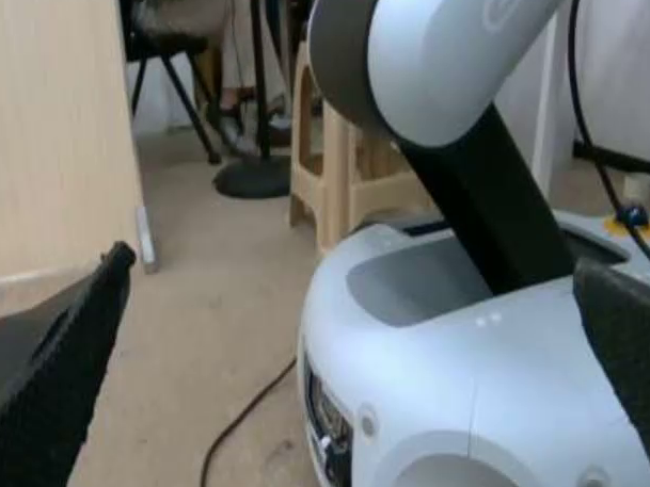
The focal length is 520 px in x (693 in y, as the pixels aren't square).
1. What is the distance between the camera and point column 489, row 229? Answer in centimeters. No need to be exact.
It's about 58 cm away.
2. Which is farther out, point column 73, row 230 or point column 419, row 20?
The more distant is point column 73, row 230.
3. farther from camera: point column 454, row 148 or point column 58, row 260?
Point column 58, row 260, it's more distant.
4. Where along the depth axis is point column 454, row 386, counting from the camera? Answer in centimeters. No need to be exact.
The camera is 49 cm from point column 454, row 386.
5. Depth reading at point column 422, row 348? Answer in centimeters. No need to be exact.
53 cm or so.
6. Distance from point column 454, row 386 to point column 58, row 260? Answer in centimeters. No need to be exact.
122 cm or so.
